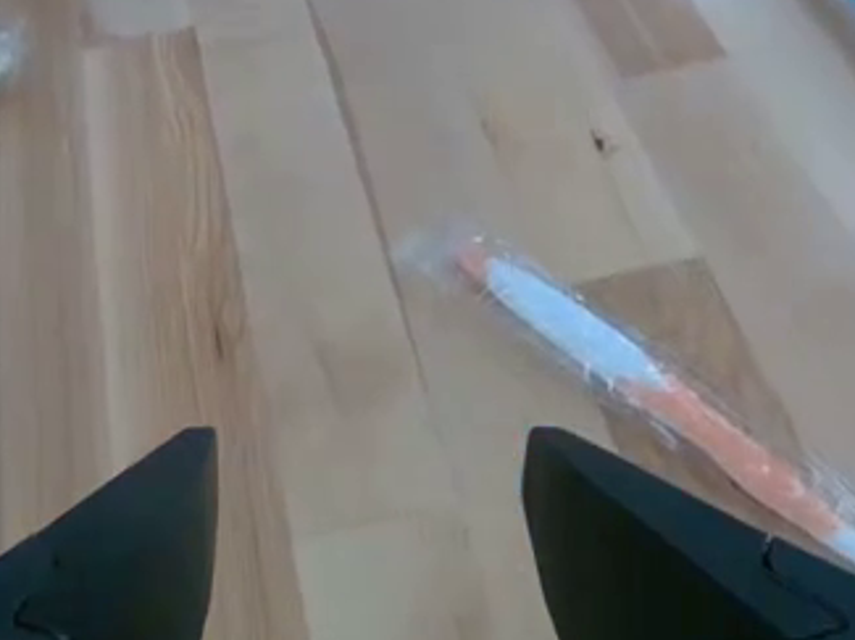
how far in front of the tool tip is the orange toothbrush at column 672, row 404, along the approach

106 millimeters

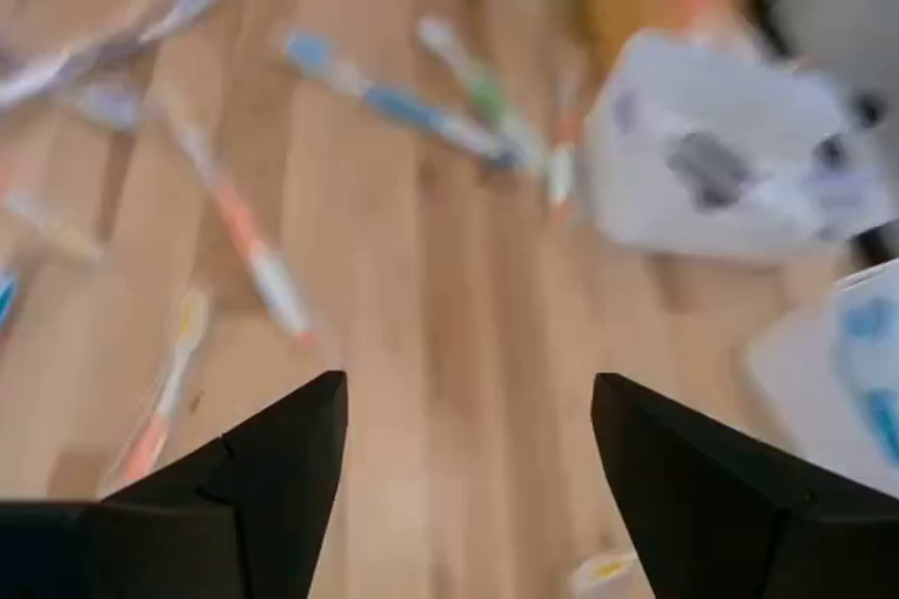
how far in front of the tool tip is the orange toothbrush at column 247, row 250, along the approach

207 millimeters

